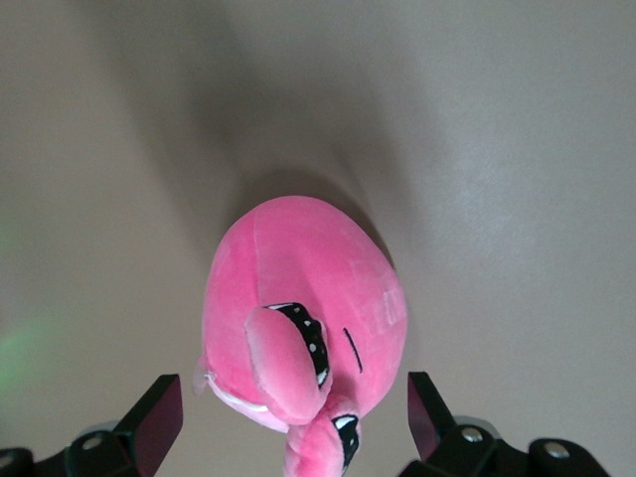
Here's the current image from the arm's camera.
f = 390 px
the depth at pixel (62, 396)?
0.489 metres
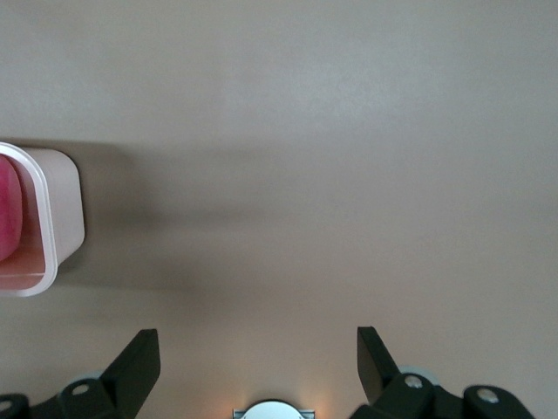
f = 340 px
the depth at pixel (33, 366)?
0.726 metres
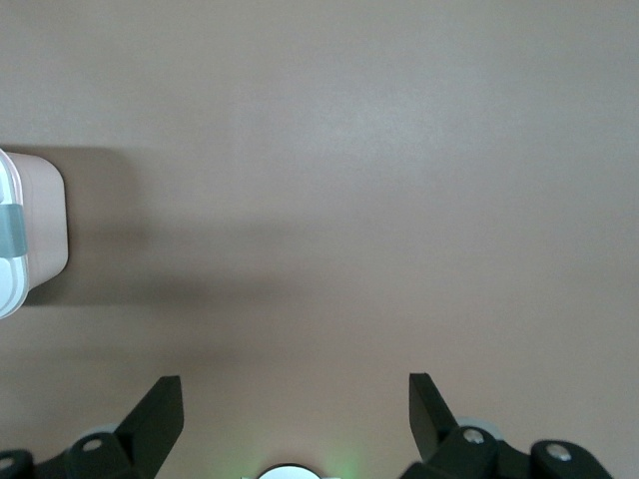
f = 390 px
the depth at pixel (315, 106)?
0.591 metres
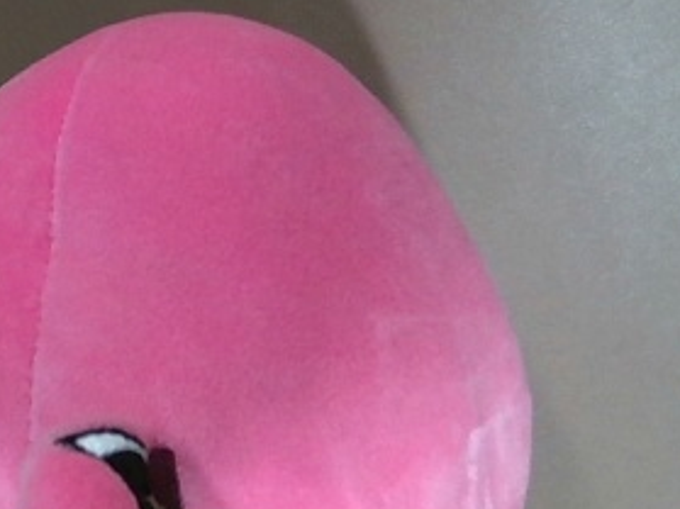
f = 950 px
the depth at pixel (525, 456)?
0.258 metres
